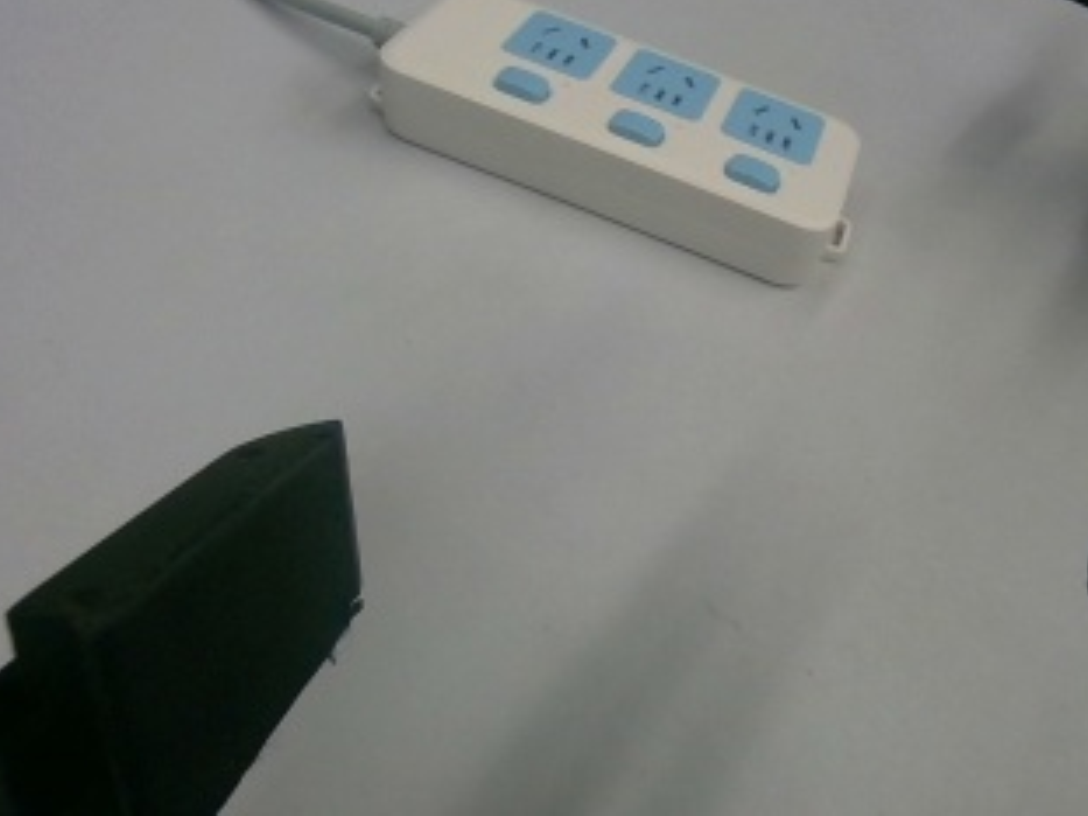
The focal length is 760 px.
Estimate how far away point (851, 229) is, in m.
0.296
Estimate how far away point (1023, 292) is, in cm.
29.5
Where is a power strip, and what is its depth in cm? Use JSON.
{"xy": [516, 89], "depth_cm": 25.5}
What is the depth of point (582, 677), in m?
0.181
